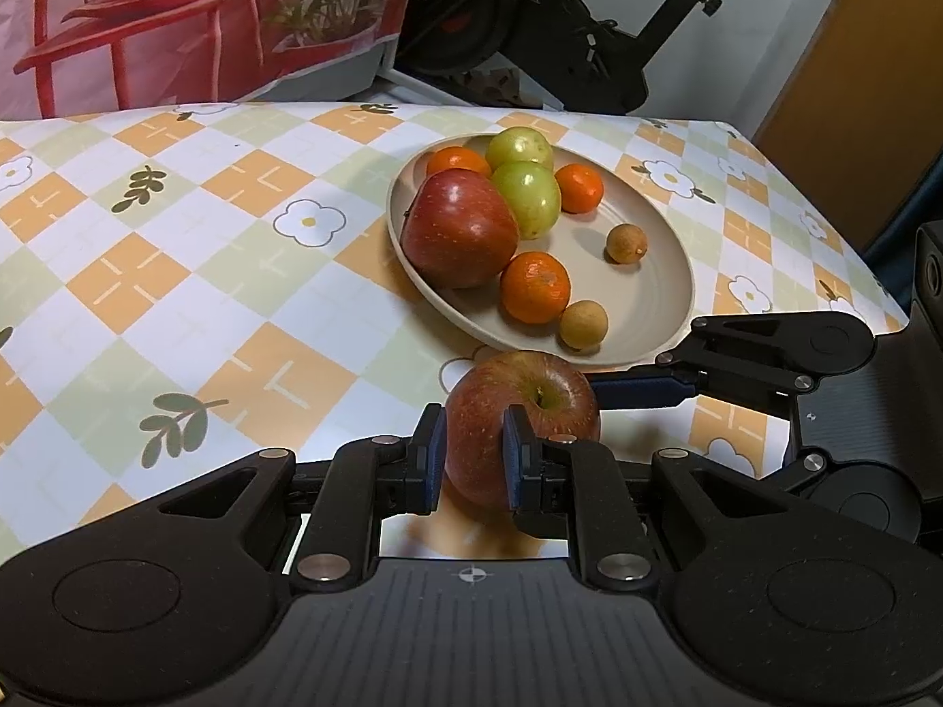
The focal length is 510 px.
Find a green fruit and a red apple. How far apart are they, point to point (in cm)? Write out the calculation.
Green fruit: at (527, 185), depth ~ 28.9 cm
Red apple: at (458, 234), depth ~ 23.8 cm
Difference in the image plane ~ 5.2 cm
Depth difference = 28.9 - 23.8 = 5.1 cm
Distance = sqrt(difference in the image plane**2 + depth difference**2) = sqrt(5.2**2 + 5.1**2) = 7.3 cm
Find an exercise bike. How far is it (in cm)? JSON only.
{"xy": [467, 13], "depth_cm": 118.0}
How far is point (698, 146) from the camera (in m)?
0.520
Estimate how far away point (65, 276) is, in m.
0.216
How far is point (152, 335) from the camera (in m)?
0.214
